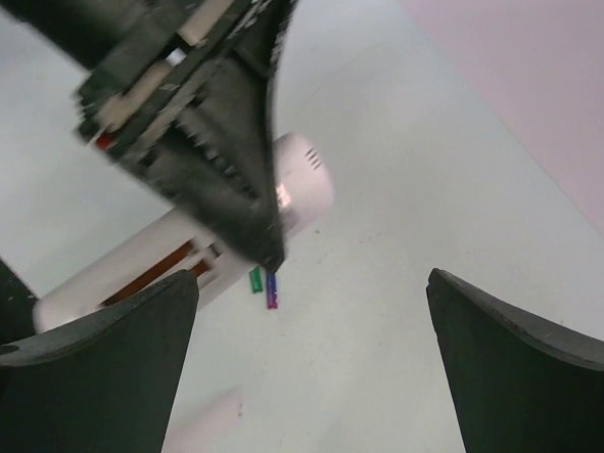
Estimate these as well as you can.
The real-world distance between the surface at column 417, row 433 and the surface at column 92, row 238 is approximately 37.8 centimetres.
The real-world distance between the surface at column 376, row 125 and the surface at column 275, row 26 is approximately 42.9 centimetres.
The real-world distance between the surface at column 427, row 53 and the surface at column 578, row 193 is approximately 36.5 centimetres.
